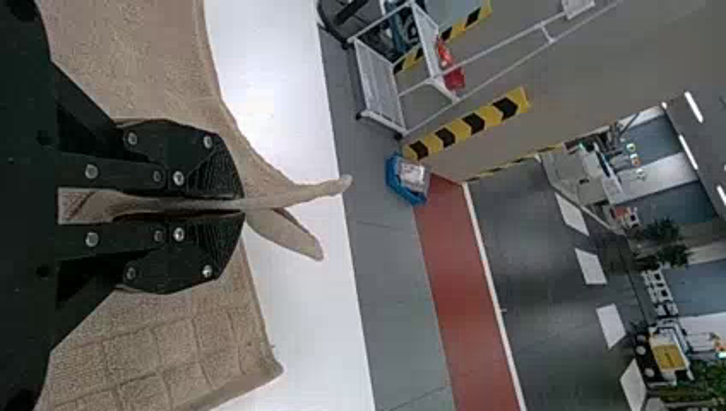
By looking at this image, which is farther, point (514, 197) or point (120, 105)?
point (514, 197)

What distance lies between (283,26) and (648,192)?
1256.4 centimetres

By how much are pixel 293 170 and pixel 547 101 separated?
6.383 ft

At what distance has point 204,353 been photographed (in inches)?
10.86

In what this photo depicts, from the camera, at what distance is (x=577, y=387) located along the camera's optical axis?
3.535 meters

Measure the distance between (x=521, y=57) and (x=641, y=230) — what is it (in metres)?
11.557

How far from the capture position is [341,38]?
2.254 meters

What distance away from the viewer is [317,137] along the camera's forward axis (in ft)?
1.543

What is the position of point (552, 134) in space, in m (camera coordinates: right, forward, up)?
(1.174, 2.364, 0.445)

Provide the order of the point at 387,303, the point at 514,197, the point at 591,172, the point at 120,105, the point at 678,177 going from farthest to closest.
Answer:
the point at 678,177 > the point at 591,172 > the point at 514,197 > the point at 387,303 > the point at 120,105

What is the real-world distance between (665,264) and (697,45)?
11.742 meters

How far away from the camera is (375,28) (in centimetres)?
254.9

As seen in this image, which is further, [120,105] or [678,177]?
[678,177]

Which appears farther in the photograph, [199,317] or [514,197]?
[514,197]

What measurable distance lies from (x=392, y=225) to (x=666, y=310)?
1212.9 centimetres

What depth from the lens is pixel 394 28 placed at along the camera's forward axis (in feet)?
8.428

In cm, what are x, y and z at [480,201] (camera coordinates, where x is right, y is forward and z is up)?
(97.4, 324.1, 2.4)

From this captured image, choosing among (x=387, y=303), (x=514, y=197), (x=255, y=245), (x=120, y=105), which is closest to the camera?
(x=120, y=105)

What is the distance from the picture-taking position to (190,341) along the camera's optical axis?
270mm

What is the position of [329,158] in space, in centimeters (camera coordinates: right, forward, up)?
(-4.9, 47.4, 5.8)

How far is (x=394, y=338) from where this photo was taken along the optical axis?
1.732m

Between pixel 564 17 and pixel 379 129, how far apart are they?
1131mm

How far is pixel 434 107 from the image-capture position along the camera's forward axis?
7.435 feet
